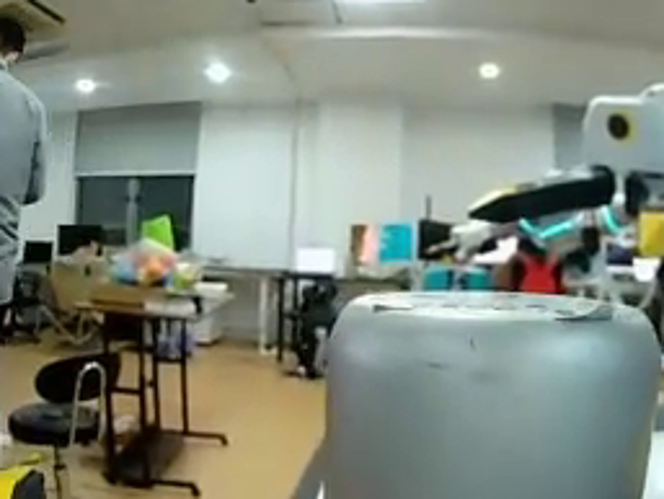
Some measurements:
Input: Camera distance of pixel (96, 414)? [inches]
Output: Around 60.8 in.
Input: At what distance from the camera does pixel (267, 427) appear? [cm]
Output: Around 296.2 cm.
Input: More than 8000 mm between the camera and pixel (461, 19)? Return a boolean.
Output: False
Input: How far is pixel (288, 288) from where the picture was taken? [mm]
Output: Around 5181 mm.
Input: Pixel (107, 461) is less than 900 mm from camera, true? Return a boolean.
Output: False
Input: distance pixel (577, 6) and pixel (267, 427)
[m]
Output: Around 3.301 m.
